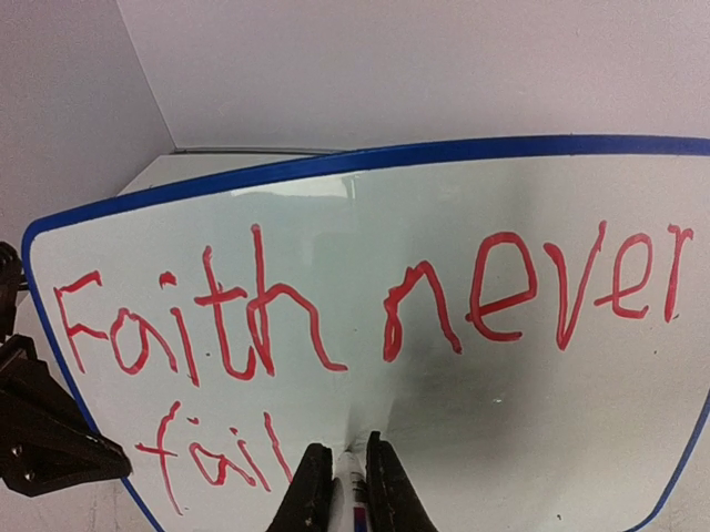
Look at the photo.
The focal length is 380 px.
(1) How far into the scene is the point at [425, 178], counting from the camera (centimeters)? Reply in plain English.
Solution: The z-distance from the camera to the point at [425, 178] is 10.1cm.
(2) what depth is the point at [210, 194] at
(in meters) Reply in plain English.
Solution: The estimated depth of the point at [210, 194] from the camera is 0.109m.
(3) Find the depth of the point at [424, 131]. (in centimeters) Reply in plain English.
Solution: The range from the camera to the point at [424, 131] is 46.3cm.
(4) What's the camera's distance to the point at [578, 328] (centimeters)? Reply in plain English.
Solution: The estimated depth of the point at [578, 328] from the camera is 10.9cm.
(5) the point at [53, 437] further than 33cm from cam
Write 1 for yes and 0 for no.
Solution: 0
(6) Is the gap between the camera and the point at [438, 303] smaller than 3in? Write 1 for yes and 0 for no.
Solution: 0
